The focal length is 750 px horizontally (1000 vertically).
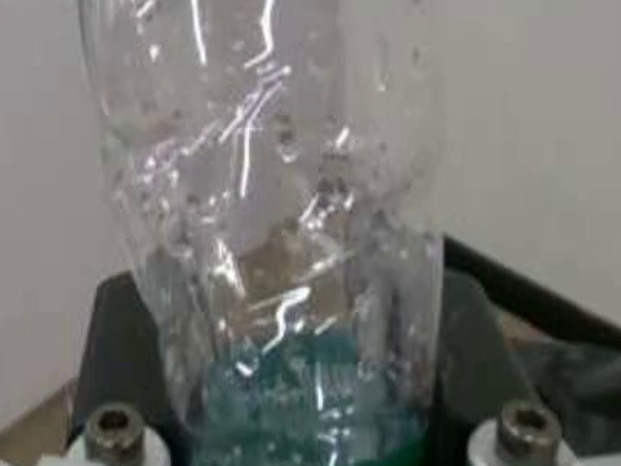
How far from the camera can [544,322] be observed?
3.729 feet

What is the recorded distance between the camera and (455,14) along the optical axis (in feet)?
3.635

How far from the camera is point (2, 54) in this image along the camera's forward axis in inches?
30.04

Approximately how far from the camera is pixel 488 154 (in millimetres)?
1139

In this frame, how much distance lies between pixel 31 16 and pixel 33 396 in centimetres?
35.9

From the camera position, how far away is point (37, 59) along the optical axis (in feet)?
2.618

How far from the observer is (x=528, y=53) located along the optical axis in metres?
1.060

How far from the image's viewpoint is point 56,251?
885 mm

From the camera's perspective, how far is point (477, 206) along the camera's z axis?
117.4 cm

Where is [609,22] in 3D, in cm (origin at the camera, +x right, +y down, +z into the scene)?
(36.4, -19.4, 98.5)

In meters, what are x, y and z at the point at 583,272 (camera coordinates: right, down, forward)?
(0.375, 0.043, 1.096)

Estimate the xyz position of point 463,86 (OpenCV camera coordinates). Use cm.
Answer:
(21.8, -15.8, 113.0)

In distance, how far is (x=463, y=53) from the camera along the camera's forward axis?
1.117 meters
